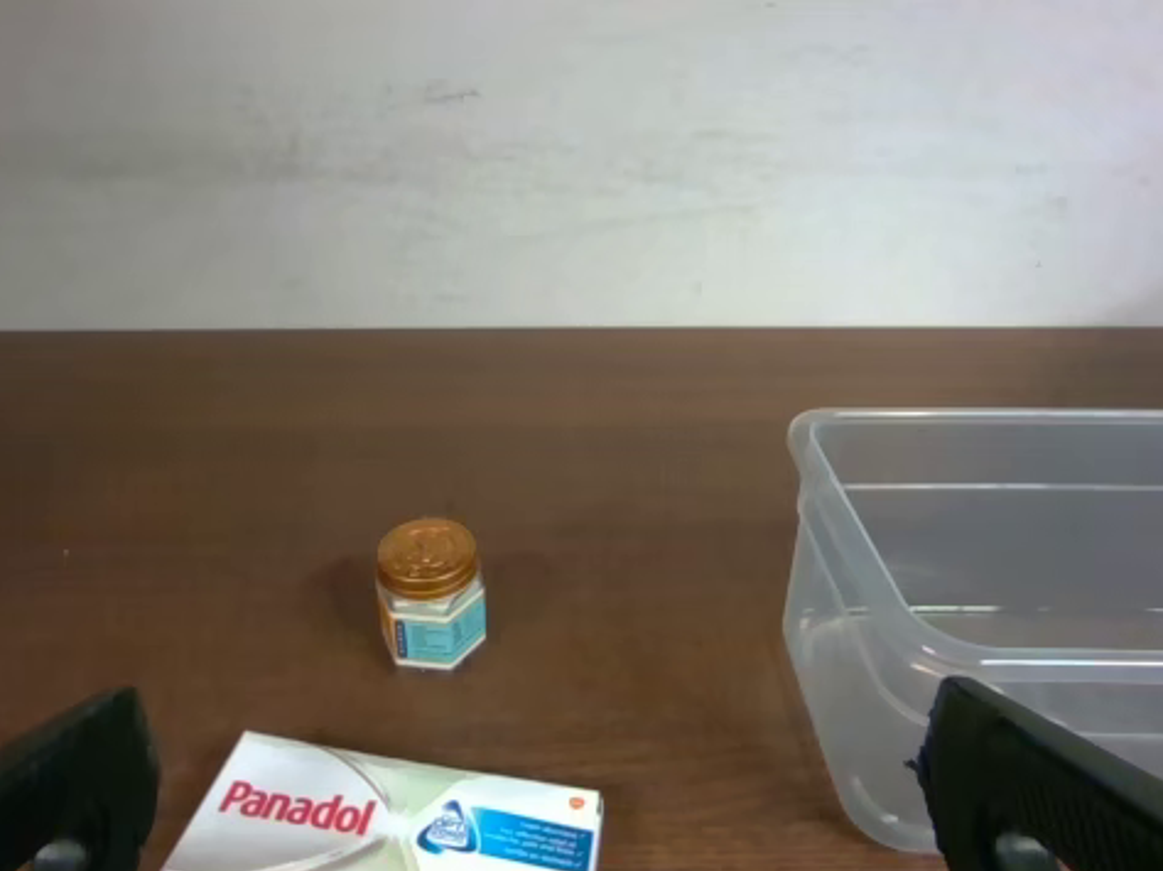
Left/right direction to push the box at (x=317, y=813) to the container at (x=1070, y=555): right.
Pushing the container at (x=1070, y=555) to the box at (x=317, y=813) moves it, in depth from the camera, closer
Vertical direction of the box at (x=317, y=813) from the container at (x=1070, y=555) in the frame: down
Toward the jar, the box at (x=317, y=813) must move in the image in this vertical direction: up.
